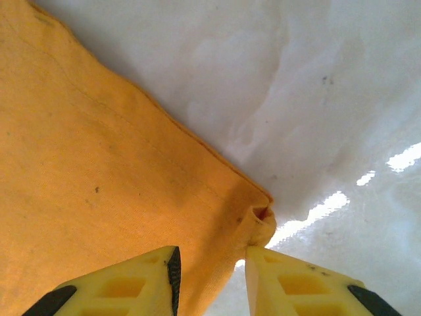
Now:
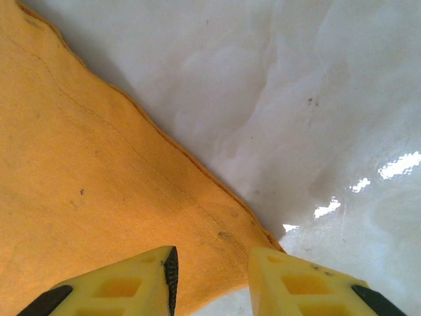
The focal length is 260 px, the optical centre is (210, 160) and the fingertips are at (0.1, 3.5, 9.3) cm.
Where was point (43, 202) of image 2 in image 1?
[58, 203]
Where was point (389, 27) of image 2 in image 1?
out of view
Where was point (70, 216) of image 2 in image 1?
[85, 215]
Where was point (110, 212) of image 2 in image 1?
[126, 208]
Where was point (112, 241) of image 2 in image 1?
[129, 238]
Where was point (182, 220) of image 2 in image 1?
[200, 210]
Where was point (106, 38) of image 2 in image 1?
[117, 31]
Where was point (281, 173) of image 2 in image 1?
[299, 155]
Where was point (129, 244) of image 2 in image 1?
[146, 240]
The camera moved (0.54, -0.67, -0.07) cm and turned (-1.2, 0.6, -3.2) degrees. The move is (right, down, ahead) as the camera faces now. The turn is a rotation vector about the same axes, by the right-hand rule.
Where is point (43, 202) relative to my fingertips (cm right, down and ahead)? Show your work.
Match in image 1: (58, 203)
Lens distortion: small
Without the rotation = (58, 203) rotated by (1.2, -0.6, 3.2) degrees = (53, 189)
Disparity in y = 189 − 202 = -13 px
Pixels from centre = 189 − 160 = 29 px
Depth = (focal length × move down − pixels from centre × move ahead) ÷ disparity = (260 × (-0.67) − 29 × (-0.07)) ÷ (-13) = (-174.2 − (-2.03)) ÷ (-13) = -172.17 ÷ (-13) = 13.2 cm
Right of the camera = (x − centre x) × depth ÷ focal length = (43 − 210) × 13.2 ÷ 260 = -8.5 cm
Down from the camera = (y − centre y) × depth ÷ focal length = (202 − 160) × 13.2 ÷ 260 = 2.1 cm
From the fingertips = (right, down, depth) − fingertips = (-8.5, 2.1, 13.2) − (0.1, 3.5, 9.3) = (-8.6, -1.4, 3.9) cm
Between the fingers? no
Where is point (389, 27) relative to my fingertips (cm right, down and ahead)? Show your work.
Match in image 1: out of view, so can't triangulate
Depth by eye ≈ 7.5 cm
Right of the camera = (x − centre x) × depth ÷ focal length = (389 − 210) × 7.5 ÷ 260 = 5.2 cm
Down from the camera = (y − centre y) × depth ÷ focal length = (27 − 160) × 7.5 ÷ 260 = -3.8 cm
From the fingertips = (right, down, depth) − fingertips = (5.2, -3.8, 7.5) − (0.1, 3.5, 9.3) = (5.1, -7.3, -1.8) cm
Between the fingers? no
